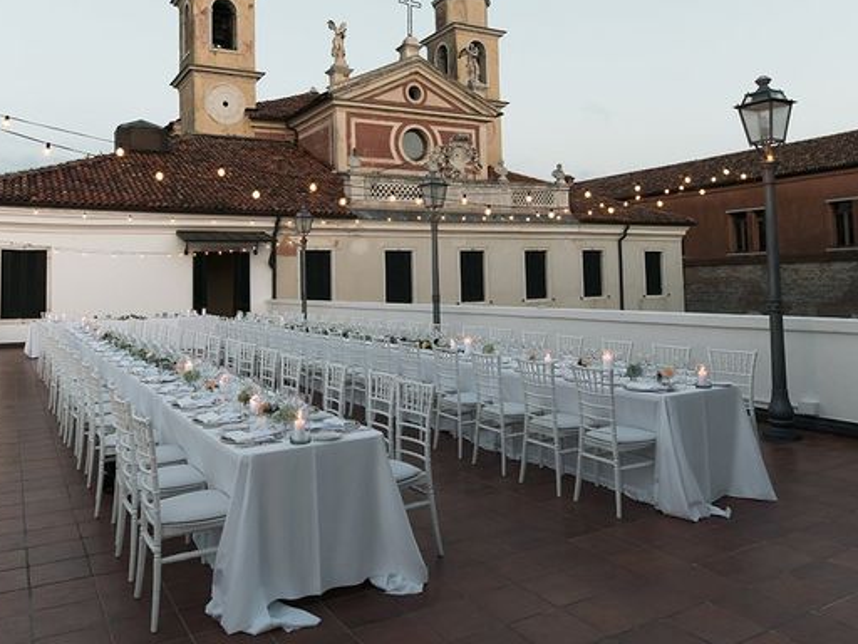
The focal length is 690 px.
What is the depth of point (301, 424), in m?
3.893
